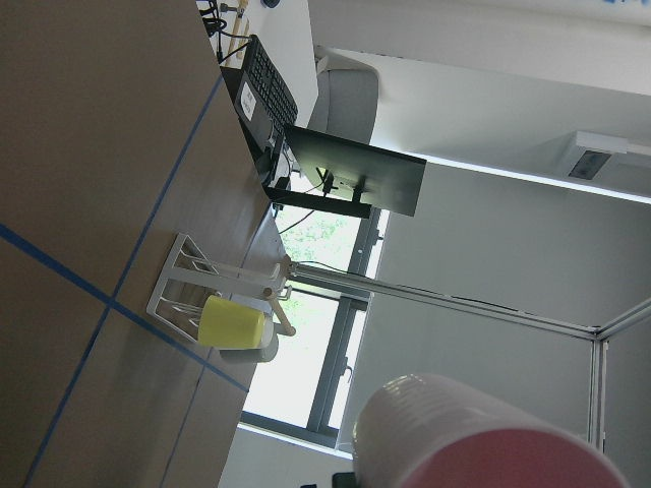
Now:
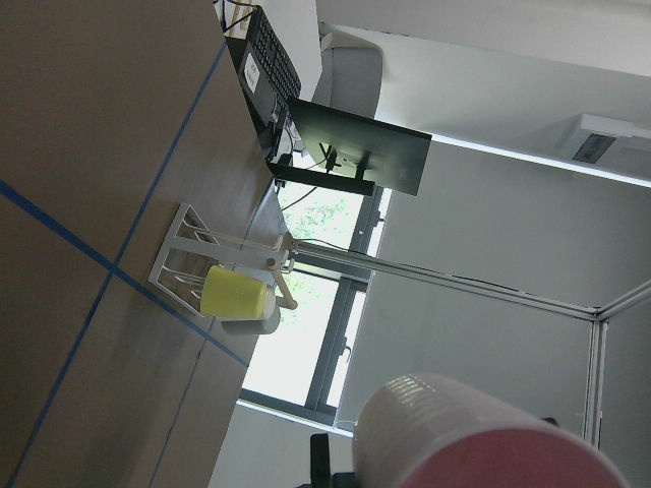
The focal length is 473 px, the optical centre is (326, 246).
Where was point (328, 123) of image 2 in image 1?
[324, 148]
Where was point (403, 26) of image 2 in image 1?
[397, 50]
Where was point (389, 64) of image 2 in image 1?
[384, 86]
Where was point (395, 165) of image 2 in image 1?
[391, 188]
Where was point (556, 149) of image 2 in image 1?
[552, 167]
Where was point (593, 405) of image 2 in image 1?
[596, 426]
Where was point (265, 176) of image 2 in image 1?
[263, 202]
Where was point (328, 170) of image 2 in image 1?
[325, 193]
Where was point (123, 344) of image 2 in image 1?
[121, 375]
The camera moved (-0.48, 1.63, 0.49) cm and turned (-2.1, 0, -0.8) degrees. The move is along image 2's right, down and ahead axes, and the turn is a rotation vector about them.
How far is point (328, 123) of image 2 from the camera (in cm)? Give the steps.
Same point in image 1: (324, 148)
Lens distortion: small
Without the rotation = (324, 148) rotated by (2.1, 0, 0.8) degrees = (325, 130)
Parallax in y = 130 - 123 = 7 px, too small to triangulate
Depth ≈ 104.5 cm
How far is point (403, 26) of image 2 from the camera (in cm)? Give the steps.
Same point in image 1: (397, 50)
Lens distortion: small
Without the rotation = (397, 50) rotated by (2.1, 0, 0.8) degrees = (401, 30)
Parallax in y = 30 - 26 = 4 px, too small to triangulate
Depth ≈ 220.9 cm
